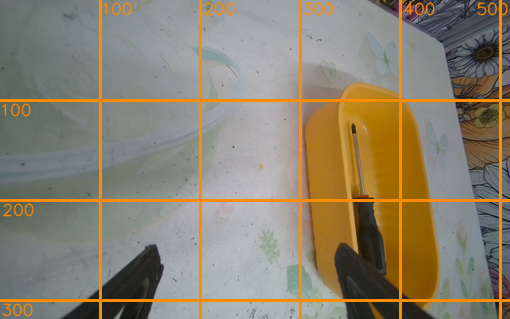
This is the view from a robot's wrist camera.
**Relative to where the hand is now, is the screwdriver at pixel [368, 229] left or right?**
right

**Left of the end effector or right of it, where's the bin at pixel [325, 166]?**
right

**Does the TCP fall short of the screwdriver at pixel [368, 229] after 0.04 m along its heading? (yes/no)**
yes

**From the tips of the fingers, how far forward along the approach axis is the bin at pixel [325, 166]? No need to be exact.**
0.11 m

